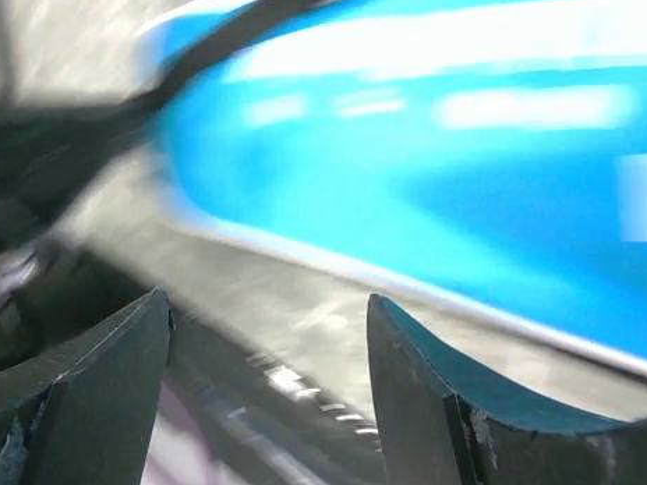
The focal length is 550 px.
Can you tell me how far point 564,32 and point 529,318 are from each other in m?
0.112

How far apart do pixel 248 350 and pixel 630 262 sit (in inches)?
9.08

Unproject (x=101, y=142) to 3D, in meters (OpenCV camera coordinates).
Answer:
(-0.105, -0.047, 0.251)

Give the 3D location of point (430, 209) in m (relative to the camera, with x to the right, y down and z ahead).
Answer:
(0.047, -0.015, 0.247)

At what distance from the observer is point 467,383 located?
0.087m

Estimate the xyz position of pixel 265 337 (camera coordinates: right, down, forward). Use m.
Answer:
(-0.037, 0.060, 0.344)

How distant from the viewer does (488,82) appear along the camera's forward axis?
217 mm

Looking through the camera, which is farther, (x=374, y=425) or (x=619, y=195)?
(x=374, y=425)

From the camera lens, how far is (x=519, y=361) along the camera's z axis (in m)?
0.244

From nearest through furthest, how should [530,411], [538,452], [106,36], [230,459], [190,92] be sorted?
[538,452] → [530,411] → [190,92] → [106,36] → [230,459]

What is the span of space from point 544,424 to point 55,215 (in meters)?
0.238

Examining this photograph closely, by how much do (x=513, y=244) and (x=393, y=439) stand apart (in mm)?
135

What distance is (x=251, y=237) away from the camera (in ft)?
1.056

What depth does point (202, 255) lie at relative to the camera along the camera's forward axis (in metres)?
0.360

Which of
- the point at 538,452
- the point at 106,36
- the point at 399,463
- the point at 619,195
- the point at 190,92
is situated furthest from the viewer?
the point at 106,36

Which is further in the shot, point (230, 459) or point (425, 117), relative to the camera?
point (230, 459)

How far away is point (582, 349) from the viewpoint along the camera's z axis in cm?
22.5

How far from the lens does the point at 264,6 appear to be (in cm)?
25.2

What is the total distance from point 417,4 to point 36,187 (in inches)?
7.23

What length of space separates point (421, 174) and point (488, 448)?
19.0 centimetres

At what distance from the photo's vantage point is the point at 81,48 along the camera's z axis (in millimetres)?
380

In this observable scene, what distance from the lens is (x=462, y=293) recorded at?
25.0cm

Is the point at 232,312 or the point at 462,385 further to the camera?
the point at 232,312
